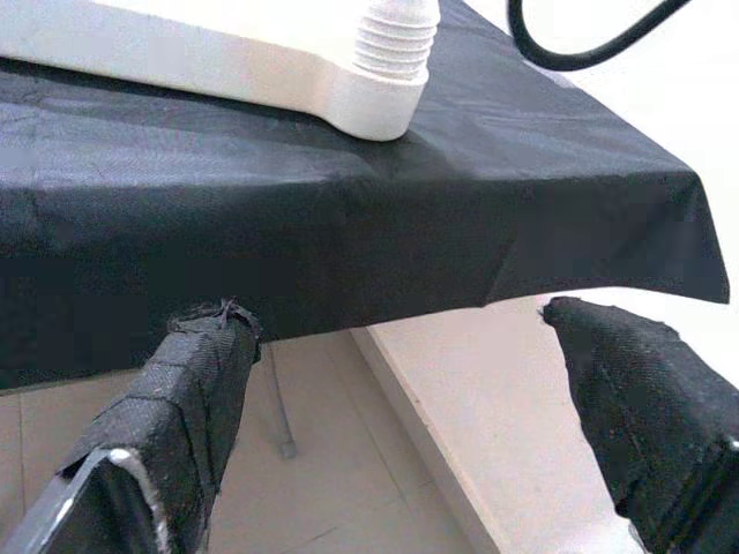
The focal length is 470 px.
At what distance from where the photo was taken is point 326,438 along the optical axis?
0.86 meters

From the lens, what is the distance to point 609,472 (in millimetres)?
80

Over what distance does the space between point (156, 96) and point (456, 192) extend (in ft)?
0.53

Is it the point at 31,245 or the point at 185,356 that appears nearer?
the point at 185,356

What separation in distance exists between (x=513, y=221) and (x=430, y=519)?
709mm

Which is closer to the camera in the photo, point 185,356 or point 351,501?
point 185,356

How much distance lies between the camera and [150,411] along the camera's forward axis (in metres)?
0.07

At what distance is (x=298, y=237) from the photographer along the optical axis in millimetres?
221

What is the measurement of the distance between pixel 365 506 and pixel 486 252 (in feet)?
2.21

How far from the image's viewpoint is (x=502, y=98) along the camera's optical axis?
37.5 centimetres

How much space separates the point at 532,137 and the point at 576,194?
5.5 centimetres

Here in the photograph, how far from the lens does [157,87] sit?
9.40 inches

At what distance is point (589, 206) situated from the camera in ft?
1.01

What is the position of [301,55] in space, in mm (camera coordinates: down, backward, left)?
(-112, -235, 36)

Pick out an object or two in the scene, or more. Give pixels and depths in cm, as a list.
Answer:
- threaded white stub [395,42]: 22.1 cm

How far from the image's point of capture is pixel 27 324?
187mm

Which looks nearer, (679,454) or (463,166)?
(679,454)

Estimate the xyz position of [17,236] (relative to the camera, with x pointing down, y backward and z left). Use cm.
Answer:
(-1.5, -17.0, 13.0)
